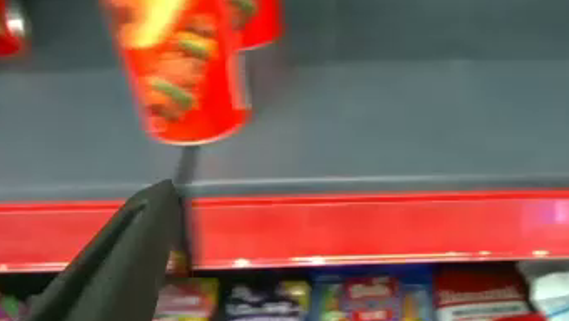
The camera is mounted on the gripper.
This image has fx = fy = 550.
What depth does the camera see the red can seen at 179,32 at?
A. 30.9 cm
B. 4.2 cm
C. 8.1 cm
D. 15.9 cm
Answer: A.
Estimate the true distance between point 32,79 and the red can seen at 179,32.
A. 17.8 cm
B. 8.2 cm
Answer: A.
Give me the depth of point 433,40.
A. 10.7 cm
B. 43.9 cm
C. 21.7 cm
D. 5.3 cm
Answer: B.
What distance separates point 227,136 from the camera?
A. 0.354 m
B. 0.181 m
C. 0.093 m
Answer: A.
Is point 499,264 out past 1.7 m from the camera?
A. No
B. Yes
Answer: A.
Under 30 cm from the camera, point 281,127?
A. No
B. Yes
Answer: A.
